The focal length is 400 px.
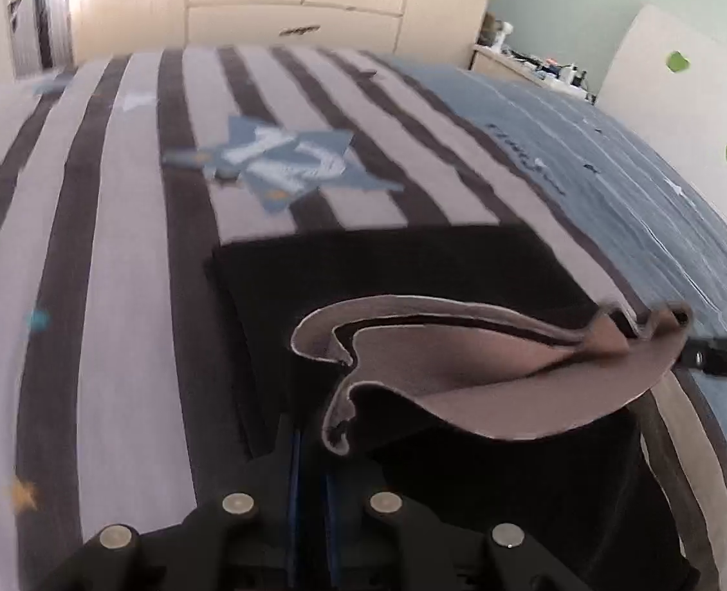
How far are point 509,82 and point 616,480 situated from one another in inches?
40.49

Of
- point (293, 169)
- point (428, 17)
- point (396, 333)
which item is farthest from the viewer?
point (428, 17)

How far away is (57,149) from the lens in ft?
1.064

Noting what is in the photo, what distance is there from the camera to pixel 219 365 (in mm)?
210

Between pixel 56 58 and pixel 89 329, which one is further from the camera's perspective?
pixel 56 58

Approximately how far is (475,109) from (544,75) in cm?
88.9

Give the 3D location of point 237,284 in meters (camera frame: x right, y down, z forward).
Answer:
(-0.077, -0.007, 0.234)

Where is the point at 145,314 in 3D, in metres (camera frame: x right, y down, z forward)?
(-0.135, 0.011, 0.220)

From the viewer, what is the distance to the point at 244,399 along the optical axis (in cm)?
19.9

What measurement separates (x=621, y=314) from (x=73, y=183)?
52.6 cm

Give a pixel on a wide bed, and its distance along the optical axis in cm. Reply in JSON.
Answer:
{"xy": [109, 259], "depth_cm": 24.2}

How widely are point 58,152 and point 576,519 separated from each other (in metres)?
0.547

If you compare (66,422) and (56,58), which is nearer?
(66,422)

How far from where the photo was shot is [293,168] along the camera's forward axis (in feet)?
1.196

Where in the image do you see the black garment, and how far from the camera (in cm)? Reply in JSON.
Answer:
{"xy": [385, 279], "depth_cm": 24.6}

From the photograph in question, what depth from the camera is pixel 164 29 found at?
3.143ft

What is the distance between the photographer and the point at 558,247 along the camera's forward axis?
1.245ft

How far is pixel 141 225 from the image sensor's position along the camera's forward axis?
0.889ft

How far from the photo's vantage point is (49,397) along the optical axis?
0.545ft
